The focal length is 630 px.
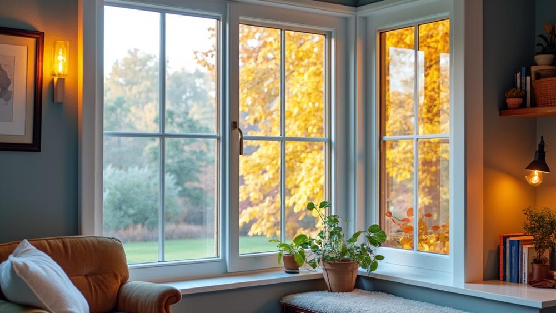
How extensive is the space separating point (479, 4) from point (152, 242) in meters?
2.29

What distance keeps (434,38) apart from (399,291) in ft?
5.05

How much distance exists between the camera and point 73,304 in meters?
2.61

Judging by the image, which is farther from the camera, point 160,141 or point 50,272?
point 160,141

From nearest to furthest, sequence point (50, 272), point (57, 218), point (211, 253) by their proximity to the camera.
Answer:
point (50, 272)
point (57, 218)
point (211, 253)

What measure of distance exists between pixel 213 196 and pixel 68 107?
3.33 feet

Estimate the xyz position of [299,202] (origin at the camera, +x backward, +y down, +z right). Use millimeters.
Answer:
(-4125, 301, 138)

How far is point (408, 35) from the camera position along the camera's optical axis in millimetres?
3981

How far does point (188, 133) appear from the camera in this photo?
146 inches

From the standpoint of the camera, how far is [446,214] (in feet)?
12.2

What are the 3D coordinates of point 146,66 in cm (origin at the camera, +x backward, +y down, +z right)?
(-360, -51, -75)

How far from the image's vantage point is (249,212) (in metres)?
3.92

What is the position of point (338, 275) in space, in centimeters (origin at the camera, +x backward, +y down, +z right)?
(-377, 71, 36)

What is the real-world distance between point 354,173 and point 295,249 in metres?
0.68

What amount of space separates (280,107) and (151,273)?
4.32ft

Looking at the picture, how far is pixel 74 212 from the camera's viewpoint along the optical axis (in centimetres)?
327

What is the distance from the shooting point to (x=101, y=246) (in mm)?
3132

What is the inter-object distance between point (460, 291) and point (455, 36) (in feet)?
4.63

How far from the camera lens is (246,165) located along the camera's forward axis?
154 inches

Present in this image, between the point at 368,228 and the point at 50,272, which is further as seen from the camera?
the point at 368,228

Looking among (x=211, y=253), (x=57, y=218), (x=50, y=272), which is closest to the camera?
(x=50, y=272)

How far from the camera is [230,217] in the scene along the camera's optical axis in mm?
3798

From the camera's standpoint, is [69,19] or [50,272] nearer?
[50,272]
